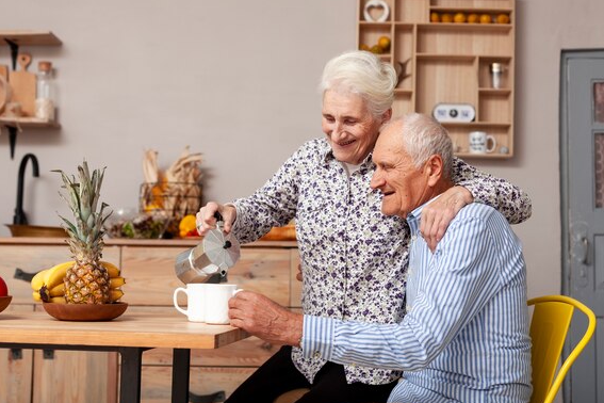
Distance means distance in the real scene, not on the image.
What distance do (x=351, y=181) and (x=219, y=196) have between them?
6.94ft

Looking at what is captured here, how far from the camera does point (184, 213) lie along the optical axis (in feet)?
12.8

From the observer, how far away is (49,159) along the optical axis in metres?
4.17

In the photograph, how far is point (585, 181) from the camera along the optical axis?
4.17 meters

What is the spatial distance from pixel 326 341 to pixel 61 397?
2281mm

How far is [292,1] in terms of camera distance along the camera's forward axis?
166 inches

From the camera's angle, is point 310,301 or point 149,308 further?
point 149,308

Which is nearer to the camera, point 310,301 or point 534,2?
point 310,301

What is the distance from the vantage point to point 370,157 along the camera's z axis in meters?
2.14

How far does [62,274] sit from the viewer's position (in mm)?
1846

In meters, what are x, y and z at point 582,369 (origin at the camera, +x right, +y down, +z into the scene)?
(1.41, 0.84, 4.09)

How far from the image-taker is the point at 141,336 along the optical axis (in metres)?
1.53

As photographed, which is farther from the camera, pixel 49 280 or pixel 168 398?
pixel 168 398

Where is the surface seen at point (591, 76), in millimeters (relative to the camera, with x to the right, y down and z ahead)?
(1501, -648, 4204)

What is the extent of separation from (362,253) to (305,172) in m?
0.31

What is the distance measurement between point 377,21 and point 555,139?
1.10 metres

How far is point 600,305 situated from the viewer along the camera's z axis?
4099 mm

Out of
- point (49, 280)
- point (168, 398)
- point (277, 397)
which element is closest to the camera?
point (49, 280)

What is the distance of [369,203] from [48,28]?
9.03 ft

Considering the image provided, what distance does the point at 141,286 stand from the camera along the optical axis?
3467 mm

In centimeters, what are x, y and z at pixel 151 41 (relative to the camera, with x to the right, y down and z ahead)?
(-78, -83, 421)

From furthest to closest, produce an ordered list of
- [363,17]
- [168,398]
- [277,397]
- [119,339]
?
[363,17]
[168,398]
[277,397]
[119,339]

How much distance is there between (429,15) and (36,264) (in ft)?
7.42
